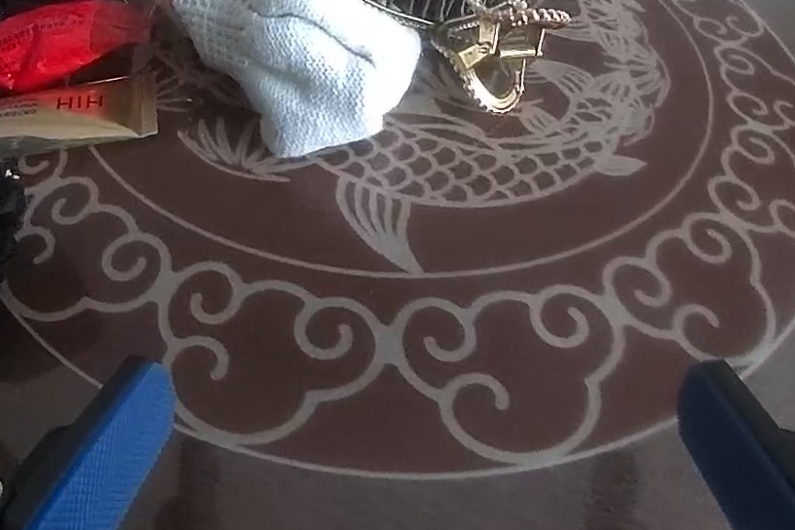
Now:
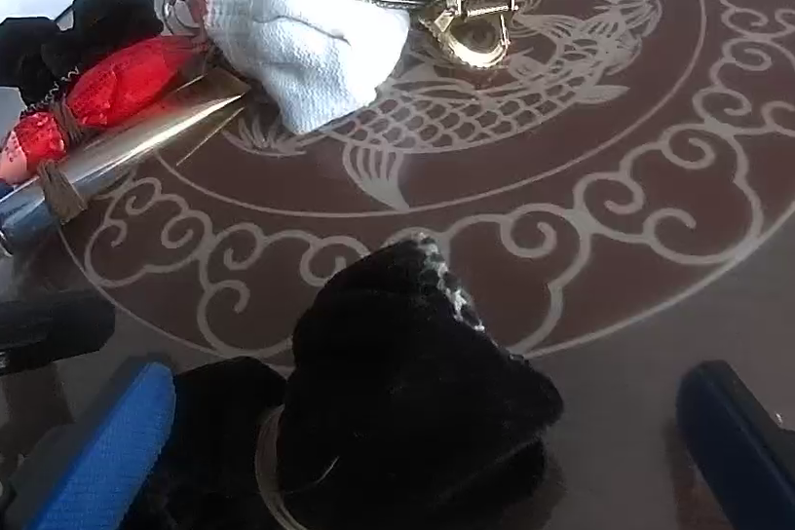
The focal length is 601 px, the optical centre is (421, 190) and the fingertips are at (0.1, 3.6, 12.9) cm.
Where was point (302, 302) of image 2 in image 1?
[300, 379]
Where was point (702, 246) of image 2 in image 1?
[726, 347]
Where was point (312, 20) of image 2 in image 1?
[333, 29]
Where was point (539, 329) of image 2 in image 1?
[579, 430]
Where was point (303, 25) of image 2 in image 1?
[321, 32]
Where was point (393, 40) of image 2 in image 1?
[408, 64]
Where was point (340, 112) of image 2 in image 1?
[340, 141]
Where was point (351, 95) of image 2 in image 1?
[363, 126]
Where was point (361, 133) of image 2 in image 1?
[357, 168]
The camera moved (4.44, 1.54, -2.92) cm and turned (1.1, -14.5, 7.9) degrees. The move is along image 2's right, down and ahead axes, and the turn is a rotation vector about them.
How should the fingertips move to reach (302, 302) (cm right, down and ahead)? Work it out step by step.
Match in image 1: (300, 379)
Lens distortion: small
Corrected for the turn = (300, 379) rotated by (-1.1, 14.5, -7.9) degrees = (481, 394)
Disparity in x = 481 − 302 = 179 px
Pixels from centre = 481 − 421 = 60 px
Depth = (focal length × move right − pixels from centre × move ahead) ÷ disparity = (601 × 4.44 − 60 × (-2.92)) ÷ 179 = (2668.44 − (-175.2)) ÷ 179 = 2843.64 ÷ 179 = 15.9 cm
Right of the camera = (x − centre x) × depth ÷ focal length = (302 − 421) × 15.9 ÷ 601 = -3.1 cm
Down from the camera = (y − centre y) × depth ÷ focal length = (302 − 190) × 15.9 ÷ 601 = 3.0 cm
From the fingertips = (right, down, depth) − fingertips = (-3.1, 3.0, 15.9) − (0.1, 3.6, 12.9) = (-3.2, -0.6, 3.0) cm
Would closing now pinch that exact spot? no
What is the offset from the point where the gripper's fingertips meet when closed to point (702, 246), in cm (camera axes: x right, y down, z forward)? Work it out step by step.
Match in image 1: (726, 347)
Lens distortion: too large to triangulate
Estimated depth ≈ 14.3 cm
Right of the camera ≈ 7.3 cm
Down from the camera ≈ 1.4 cm
From the fingertips = (right, down, depth) − fingertips = (7.3, 1.4, 14.3) − (0.1, 3.6, 12.9) = (7.2, -2.2, 1.4) cm
Would closing now pinch that exact spot? no
